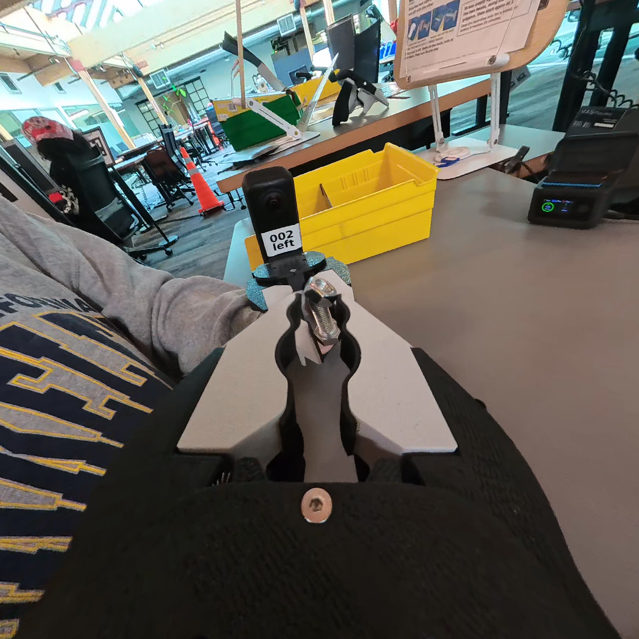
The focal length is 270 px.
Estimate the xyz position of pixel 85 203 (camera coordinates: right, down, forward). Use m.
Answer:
(-1.730, -0.853, 1.978)

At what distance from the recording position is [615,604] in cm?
14.0

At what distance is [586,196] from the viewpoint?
318 mm

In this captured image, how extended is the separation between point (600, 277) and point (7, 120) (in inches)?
298.57

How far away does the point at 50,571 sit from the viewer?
0.17 m

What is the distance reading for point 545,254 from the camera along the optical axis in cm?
33.1

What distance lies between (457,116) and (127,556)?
13.481 ft

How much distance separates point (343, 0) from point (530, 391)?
7.39 metres

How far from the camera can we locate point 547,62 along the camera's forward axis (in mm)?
3667

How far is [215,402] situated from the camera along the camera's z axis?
0.07 metres

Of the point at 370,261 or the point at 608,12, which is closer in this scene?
the point at 370,261

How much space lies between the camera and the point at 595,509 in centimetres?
16.6

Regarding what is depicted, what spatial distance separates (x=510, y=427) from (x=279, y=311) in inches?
8.34

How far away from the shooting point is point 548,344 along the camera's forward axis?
0.25 metres

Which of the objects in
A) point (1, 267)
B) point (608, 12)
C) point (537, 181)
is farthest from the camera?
point (608, 12)

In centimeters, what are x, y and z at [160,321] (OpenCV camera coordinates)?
(-21.6, 0.2, 36.4)

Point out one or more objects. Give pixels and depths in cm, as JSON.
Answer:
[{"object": "open yellow plastic bin", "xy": [363, 207], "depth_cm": 36.9}]

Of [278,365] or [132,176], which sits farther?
[132,176]
